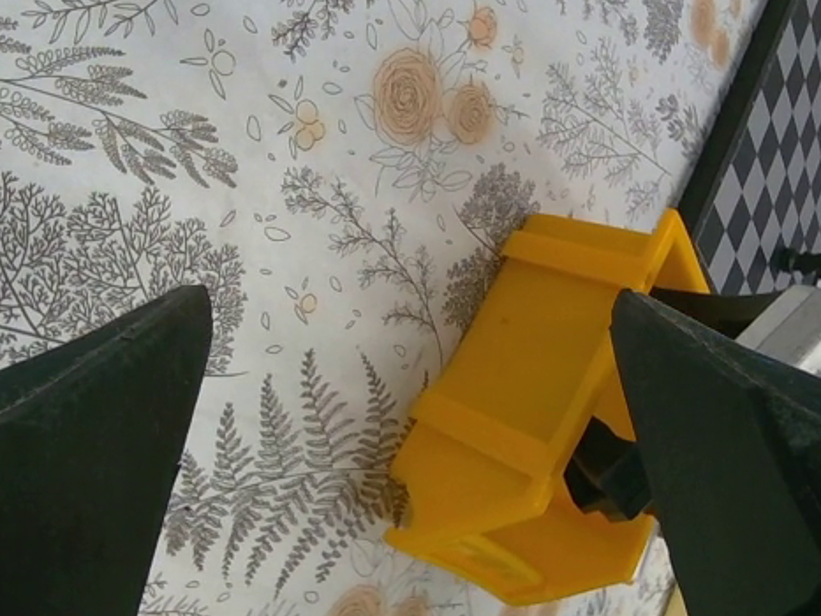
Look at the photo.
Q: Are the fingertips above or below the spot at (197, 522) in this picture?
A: above
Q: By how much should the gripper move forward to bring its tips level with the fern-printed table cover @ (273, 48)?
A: about 11.5 centimetres
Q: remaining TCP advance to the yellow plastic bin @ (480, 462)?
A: about 2.2 centimetres
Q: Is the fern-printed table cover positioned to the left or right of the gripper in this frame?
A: left
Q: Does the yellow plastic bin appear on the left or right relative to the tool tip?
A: right
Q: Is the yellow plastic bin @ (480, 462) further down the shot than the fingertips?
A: yes
